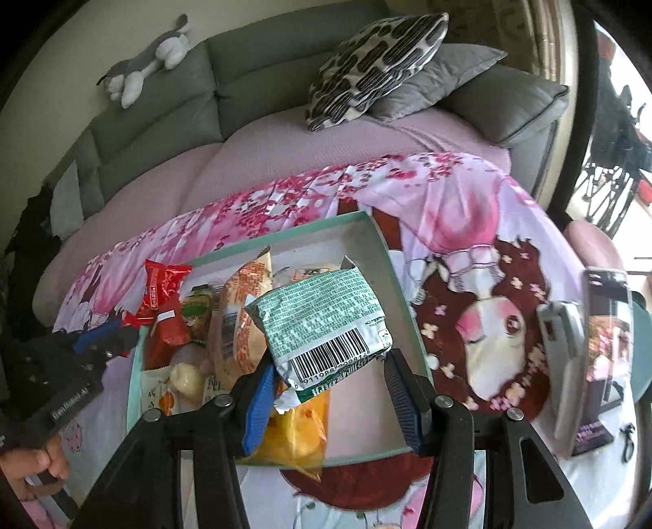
Question: I'd like the distance from the camera to the green packet at pixel (324, 318). I need it in inches. Round it.
Answer: 5 inches

Question: How far into the scene is the surface at (446, 319), counting from the camera, in inches? Round it.
Answer: 8 inches

Question: What's the camera depth reading for the surface at (434, 183), in inches? Round it.
Answer: 13 inches

Question: Work out how far the green packet at pixel (324, 318) is from the surface at (381, 287). I need it in inches. Round it.
Answer: 5 inches

Question: Does the camera see the surface at (250, 146) from a shorter distance than the surface at (381, 287)?
Answer: nope

Question: Is the surface at (310, 77) nearer than 50 inches to the camera or not?
Answer: yep

Question: Judging by depth only, is the surface at (384, 302) nearer to the viewer than the surface at (244, 244)?
Answer: yep

Question: Please give distance of the surface at (244, 244) from the surface at (384, 302). I need it in inches. Round it.
Answer: 7 inches

